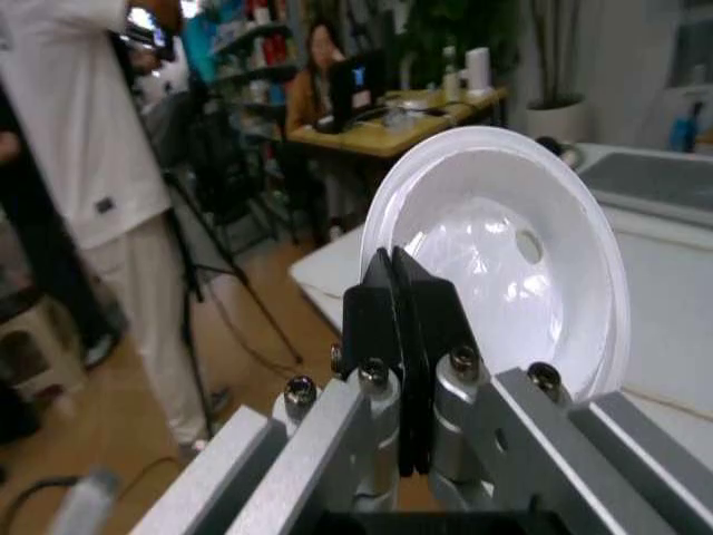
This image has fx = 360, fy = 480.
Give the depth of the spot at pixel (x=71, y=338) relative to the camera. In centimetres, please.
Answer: Approx. 226.2 cm.
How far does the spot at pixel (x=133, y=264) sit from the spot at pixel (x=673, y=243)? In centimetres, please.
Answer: Approx. 140.6 cm.
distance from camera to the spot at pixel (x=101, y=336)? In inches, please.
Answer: Approx. 93.6 in.
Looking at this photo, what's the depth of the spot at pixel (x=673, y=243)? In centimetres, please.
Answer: Approx. 56.6 cm.
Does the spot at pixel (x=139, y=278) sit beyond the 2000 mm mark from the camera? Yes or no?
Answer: No.
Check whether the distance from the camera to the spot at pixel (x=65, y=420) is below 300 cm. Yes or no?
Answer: Yes.
